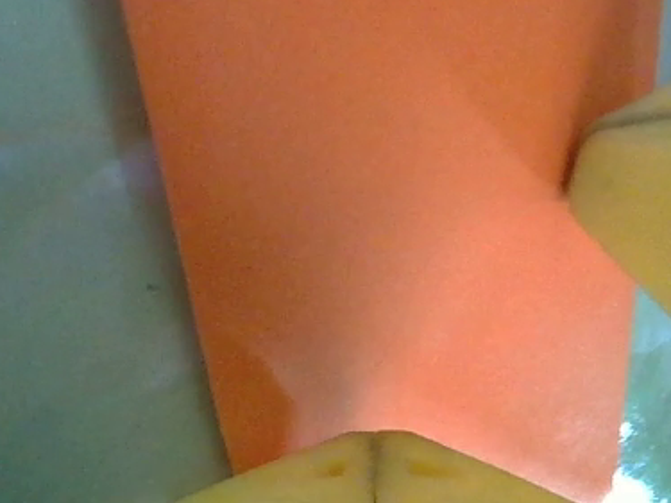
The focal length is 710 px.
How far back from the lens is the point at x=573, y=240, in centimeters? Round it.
Roughly 12 cm
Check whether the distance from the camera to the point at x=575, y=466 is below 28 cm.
Yes
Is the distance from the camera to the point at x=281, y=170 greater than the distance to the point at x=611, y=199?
No
